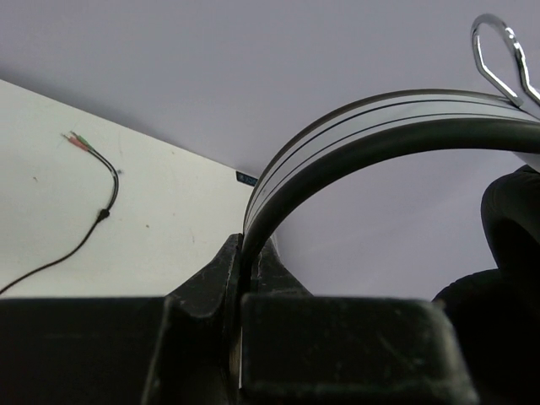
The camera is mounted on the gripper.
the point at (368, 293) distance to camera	811mm
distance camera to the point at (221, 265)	107mm
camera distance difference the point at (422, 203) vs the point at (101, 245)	196mm
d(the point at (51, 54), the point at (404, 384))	668mm
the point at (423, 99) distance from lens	100mm
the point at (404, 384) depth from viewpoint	30mm
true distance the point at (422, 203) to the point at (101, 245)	689mm
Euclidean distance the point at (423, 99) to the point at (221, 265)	81mm
